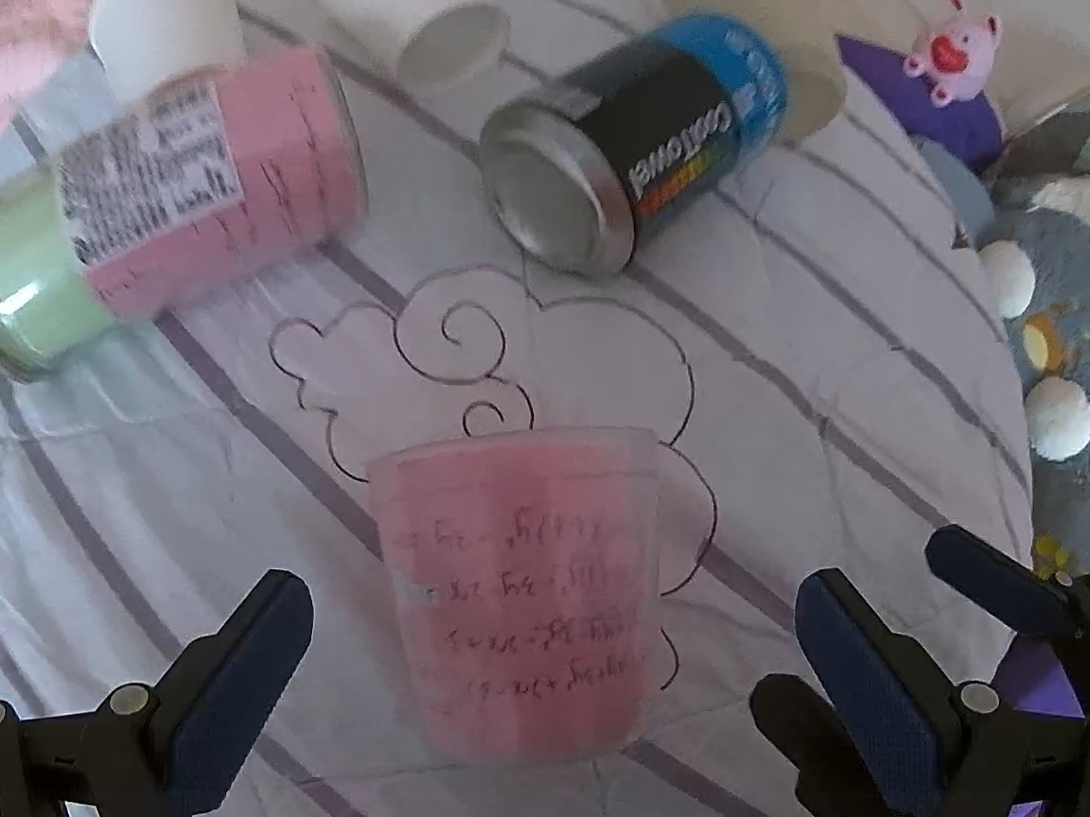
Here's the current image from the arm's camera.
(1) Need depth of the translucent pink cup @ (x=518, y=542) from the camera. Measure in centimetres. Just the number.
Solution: 10.6
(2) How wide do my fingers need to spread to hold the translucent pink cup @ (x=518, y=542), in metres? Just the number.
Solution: 0.056
